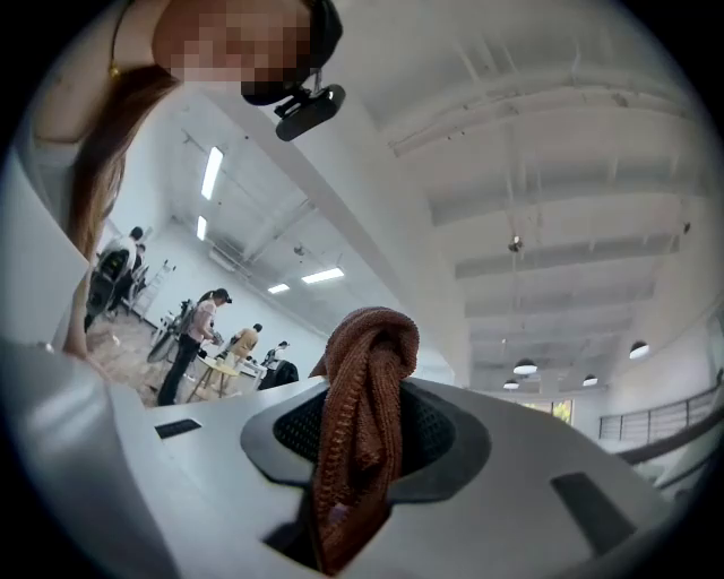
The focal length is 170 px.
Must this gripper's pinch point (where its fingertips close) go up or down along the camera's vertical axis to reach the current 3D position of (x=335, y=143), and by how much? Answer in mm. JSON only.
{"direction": "up", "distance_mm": 1175}

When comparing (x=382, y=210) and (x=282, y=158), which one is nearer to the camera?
(x=282, y=158)

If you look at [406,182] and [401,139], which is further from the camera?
[406,182]

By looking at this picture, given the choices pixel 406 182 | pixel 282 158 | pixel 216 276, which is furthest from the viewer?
pixel 216 276

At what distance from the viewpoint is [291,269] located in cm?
533.1

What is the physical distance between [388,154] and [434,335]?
2591mm

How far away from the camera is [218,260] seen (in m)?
4.746

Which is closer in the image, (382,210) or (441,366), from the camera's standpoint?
(382,210)

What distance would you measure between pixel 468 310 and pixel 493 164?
3.731 m

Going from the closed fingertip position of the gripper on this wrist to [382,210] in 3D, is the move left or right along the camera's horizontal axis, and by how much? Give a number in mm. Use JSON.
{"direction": "right", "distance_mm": 150}

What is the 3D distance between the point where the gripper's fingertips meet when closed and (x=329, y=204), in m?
1.237

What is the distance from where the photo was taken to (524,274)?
8.981ft

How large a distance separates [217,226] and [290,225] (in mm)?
2982

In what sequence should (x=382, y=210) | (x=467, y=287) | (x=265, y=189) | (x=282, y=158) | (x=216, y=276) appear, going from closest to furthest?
(x=282, y=158) < (x=382, y=210) < (x=265, y=189) < (x=467, y=287) < (x=216, y=276)

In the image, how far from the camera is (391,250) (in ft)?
5.029

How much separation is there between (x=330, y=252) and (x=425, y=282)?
2.713m

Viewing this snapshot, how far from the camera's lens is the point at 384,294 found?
5.099m

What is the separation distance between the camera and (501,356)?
16.825 feet

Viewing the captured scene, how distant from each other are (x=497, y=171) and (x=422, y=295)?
1.944 metres

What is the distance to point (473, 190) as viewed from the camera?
1.986 meters

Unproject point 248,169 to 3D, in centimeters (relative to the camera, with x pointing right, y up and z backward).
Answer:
(-212.6, 220.7, -230.8)

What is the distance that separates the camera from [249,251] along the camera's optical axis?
473.2 cm

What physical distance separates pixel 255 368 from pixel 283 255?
3.189m

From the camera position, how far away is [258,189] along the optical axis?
106.35 inches

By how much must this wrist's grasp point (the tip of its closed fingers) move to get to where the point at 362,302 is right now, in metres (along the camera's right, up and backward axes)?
(-0.151, -0.307, -5.802)

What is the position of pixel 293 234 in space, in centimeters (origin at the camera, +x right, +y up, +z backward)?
(-179.1, 140.3, -386.7)

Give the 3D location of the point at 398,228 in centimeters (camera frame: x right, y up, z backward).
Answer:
(32.4, 64.9, -168.1)
